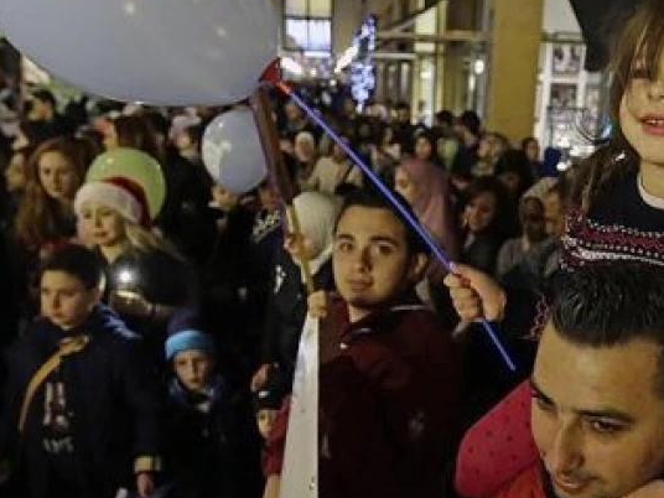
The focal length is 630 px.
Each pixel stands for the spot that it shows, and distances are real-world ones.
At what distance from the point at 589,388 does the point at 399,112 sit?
12.7 m

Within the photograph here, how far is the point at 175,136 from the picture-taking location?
6.40 m

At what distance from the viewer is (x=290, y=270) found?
296 cm

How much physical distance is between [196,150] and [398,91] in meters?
17.0

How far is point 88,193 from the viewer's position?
117 inches

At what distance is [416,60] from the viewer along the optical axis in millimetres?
16367

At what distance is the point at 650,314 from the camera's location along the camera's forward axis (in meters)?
0.94

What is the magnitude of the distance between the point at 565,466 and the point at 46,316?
2.01 m

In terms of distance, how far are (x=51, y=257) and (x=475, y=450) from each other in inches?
68.4

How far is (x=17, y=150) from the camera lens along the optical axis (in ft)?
17.0

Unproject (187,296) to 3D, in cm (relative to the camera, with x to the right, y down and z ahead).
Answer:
(-68, 22, 301)

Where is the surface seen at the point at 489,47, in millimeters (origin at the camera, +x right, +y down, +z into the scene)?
(2222, -2837, 8549)

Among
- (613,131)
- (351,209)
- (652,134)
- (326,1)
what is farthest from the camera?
(326,1)

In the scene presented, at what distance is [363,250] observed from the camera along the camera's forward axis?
1.79 m

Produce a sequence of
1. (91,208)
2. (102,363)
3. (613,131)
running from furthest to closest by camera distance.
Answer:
1. (91,208)
2. (102,363)
3. (613,131)

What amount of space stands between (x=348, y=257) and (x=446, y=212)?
2.31 metres

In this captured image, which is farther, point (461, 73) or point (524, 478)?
point (461, 73)

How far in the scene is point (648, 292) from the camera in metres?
0.96

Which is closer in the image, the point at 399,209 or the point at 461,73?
the point at 399,209

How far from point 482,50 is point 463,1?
2638 mm

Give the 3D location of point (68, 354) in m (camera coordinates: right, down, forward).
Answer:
(-0.95, 0.38, 2.34)

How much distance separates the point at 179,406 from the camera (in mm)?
2585
